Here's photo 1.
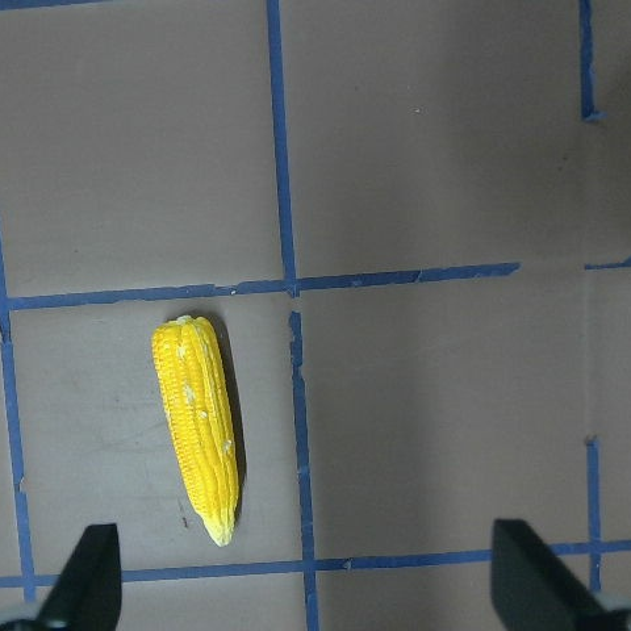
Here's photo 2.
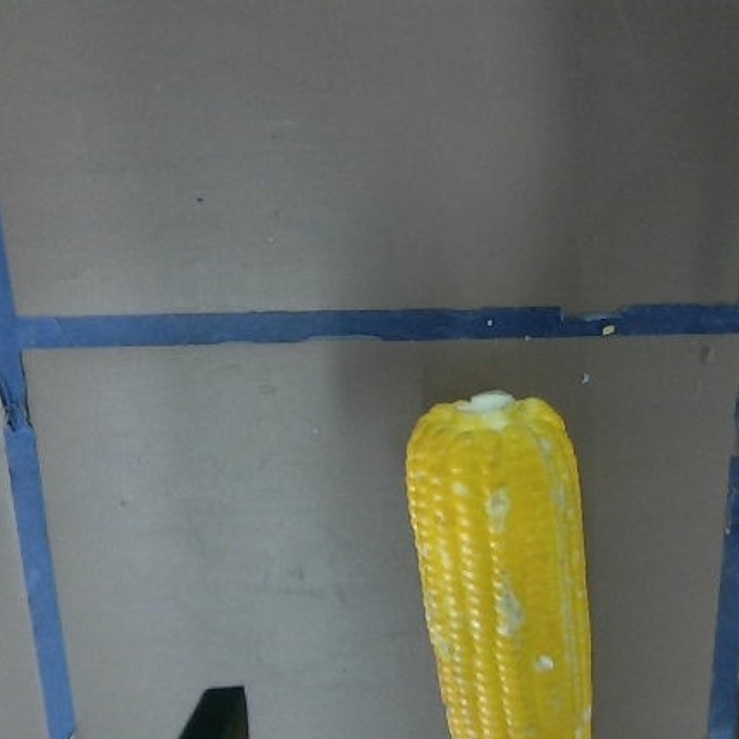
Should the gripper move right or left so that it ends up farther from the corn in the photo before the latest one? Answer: Right
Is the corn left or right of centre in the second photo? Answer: Right
